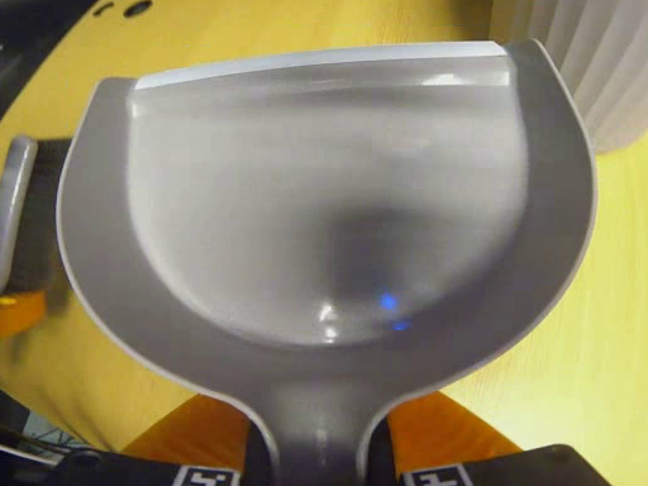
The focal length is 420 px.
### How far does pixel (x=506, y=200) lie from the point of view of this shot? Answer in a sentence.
It's 142 mm away.

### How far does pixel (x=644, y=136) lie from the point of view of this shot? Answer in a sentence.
It's 268 mm away.

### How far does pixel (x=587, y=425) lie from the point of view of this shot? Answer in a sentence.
It's 220 mm away.

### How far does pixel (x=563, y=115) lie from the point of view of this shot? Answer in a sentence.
It's 126 mm away.

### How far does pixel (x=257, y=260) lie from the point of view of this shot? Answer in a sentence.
It's 151 mm away.

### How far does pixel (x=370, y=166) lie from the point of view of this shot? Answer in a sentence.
It's 150 mm away.

